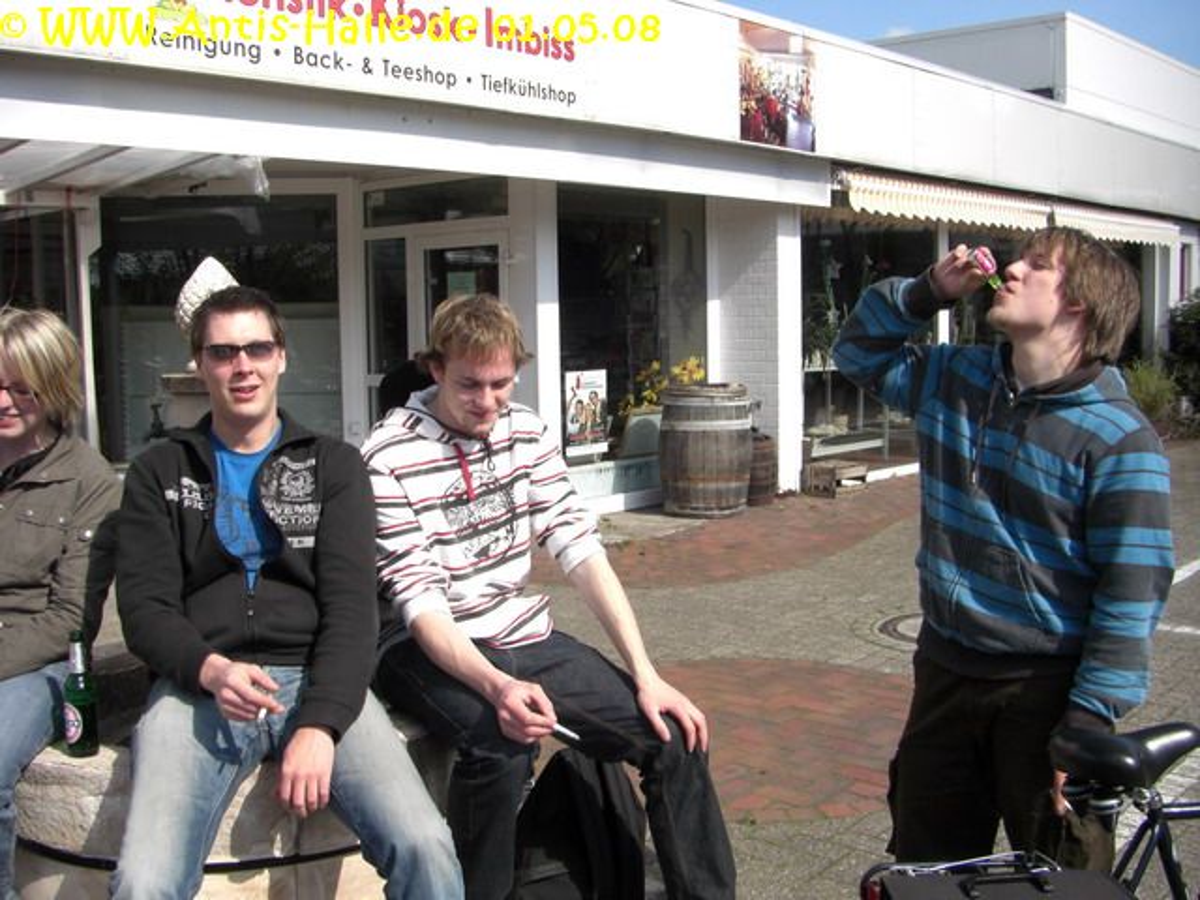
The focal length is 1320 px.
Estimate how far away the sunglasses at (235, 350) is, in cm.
247.5
